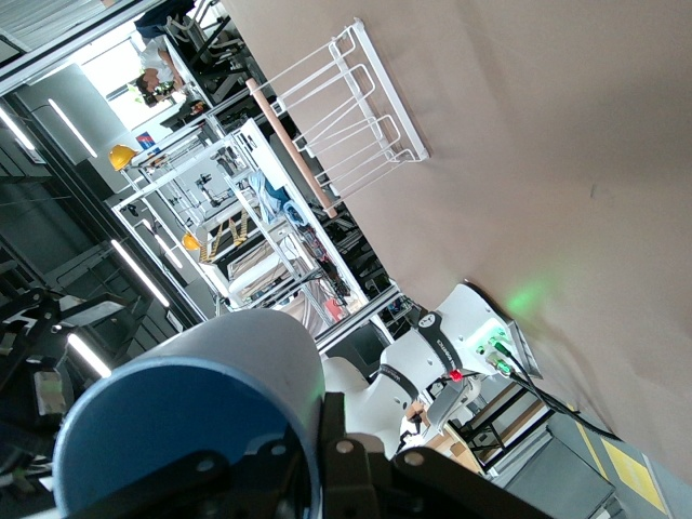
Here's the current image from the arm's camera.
From the lens, the spot at pixel [387, 190] is about 100.9 cm away.
The spot at pixel [556, 284] sits 58.6 cm from the camera.
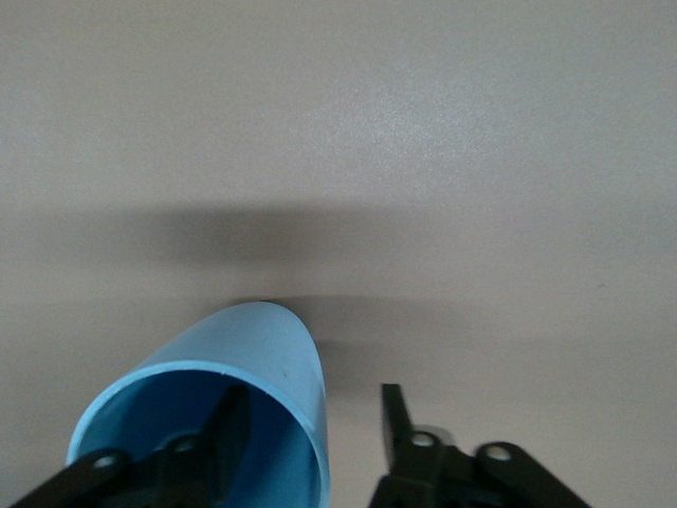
From the lens, the spot at pixel [653, 217] is about 19.9 cm away.
The spot at pixel [204, 365] sits 12.0 cm from the camera.
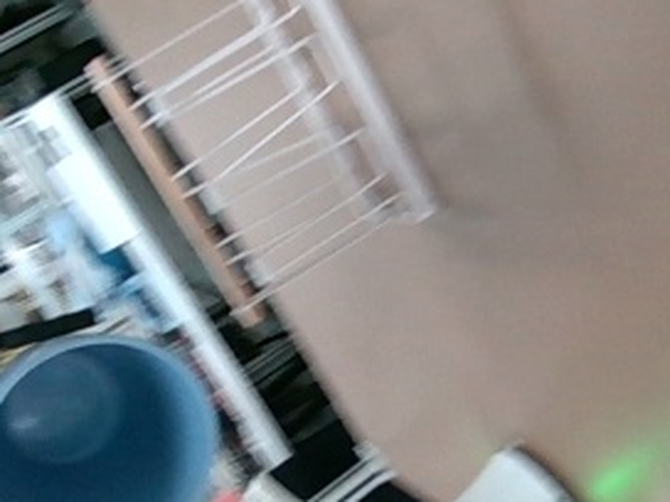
From the lens, the spot at pixel [185, 11] is about 114.4 cm away.
The spot at pixel [442, 461] sits 132.3 cm from the camera.
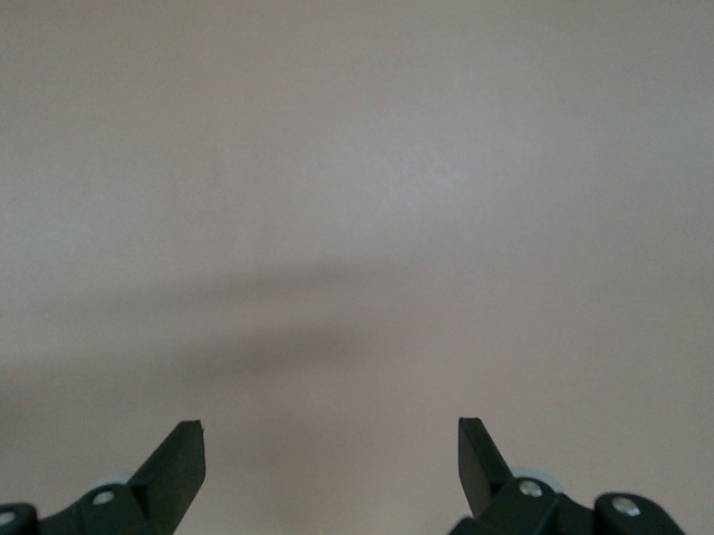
From the lens, the spot at pixel [5, 326] is about 57.3 cm away.
The spot at pixel [259, 39] sits 51.9 cm from the camera.
